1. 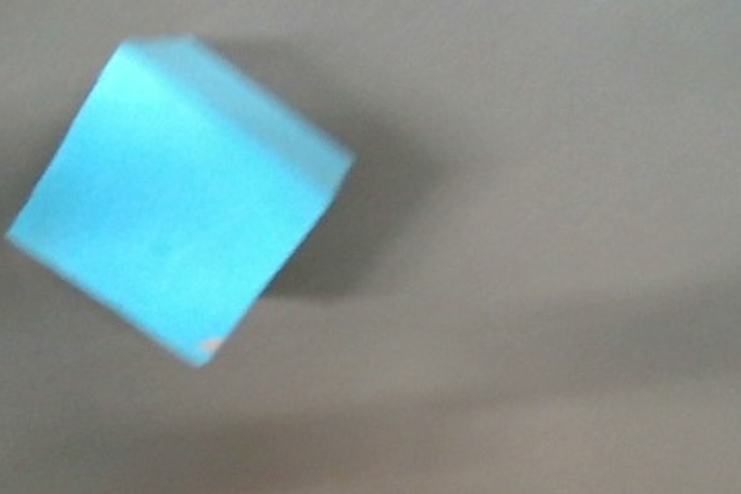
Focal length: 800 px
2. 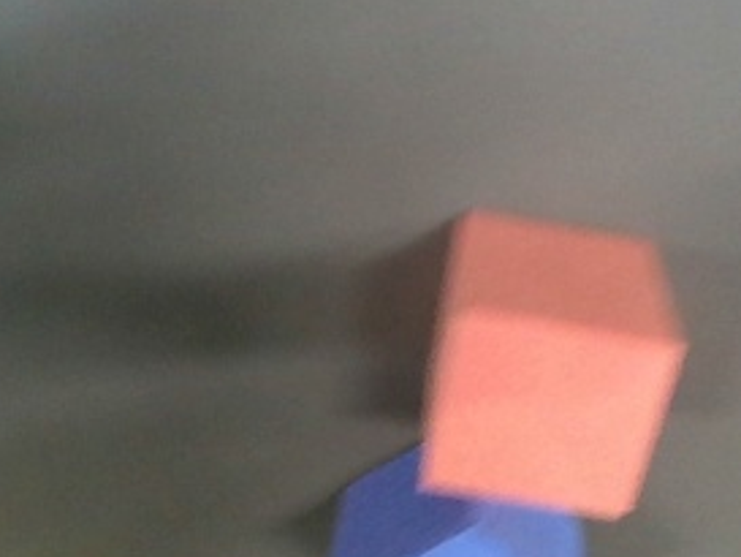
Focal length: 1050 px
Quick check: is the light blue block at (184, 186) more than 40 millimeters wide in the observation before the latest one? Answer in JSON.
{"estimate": true}
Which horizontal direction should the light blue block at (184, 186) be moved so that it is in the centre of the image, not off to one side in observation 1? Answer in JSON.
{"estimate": "right"}
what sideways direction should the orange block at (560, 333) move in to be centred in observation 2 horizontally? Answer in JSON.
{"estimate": "left"}
